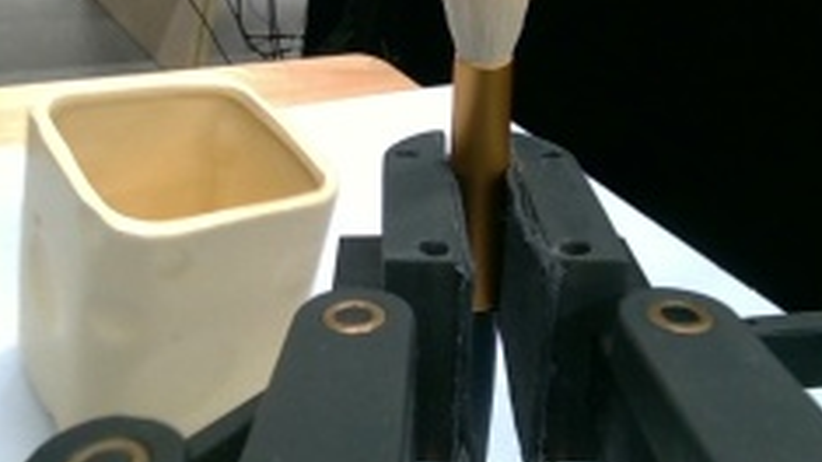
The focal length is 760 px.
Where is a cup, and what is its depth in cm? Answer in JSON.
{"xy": [180, 194], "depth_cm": 29.7}
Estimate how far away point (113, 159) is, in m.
0.271
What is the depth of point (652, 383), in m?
0.064
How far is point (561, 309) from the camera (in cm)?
7.9
